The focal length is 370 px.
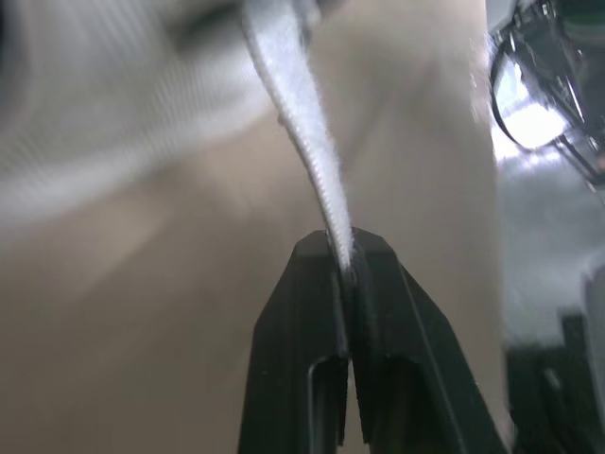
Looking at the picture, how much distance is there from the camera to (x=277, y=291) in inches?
2.72

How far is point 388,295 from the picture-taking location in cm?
6.6

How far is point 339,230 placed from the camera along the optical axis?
0.078m

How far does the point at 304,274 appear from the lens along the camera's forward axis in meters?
0.070

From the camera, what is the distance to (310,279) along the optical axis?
69 millimetres

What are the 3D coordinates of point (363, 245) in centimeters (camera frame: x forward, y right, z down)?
(7.7, 1.2, 0.4)

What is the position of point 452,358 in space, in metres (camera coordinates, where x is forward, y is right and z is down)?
(0.060, 0.024, 0.022)

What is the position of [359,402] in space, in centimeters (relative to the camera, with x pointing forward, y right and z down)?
(6.8, 1.0, 3.2)

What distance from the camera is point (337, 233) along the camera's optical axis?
0.077 metres

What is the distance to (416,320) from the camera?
63 mm

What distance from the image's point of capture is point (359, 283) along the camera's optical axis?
0.226 ft

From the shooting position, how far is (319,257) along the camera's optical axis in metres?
0.074
